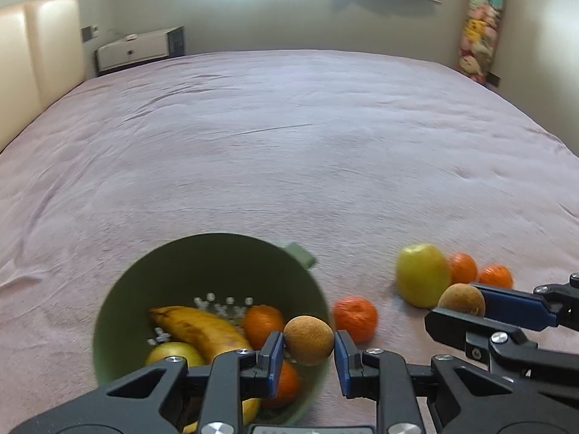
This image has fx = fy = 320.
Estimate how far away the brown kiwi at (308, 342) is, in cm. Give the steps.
True size ≈ 2.4 cm
Edges: (308, 316), (308, 366)
Size in the image = 366 - 316 = 50 px
Depth = focal length · true size / size in the image = 320 · 2.4 / 50 = 15.4 cm
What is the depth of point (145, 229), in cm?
39.5
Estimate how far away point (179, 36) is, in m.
1.497
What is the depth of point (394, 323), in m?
0.320
